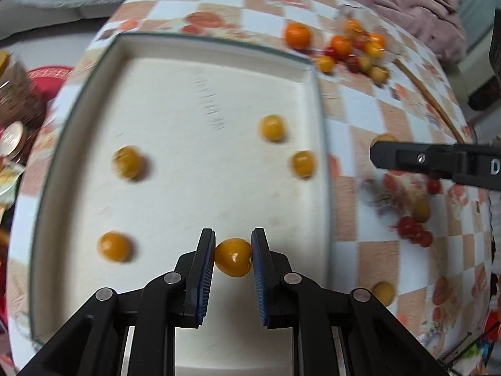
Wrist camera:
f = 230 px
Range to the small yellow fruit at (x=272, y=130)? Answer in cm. 18.2 cm
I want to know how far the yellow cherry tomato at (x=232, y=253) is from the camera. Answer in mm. 111 mm
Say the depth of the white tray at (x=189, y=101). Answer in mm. 195 mm
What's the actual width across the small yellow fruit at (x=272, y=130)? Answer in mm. 21 mm
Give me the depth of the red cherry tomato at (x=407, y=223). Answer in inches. 7.1 in
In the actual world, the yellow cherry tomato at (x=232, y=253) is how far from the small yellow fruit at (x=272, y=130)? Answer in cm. 11.0 cm
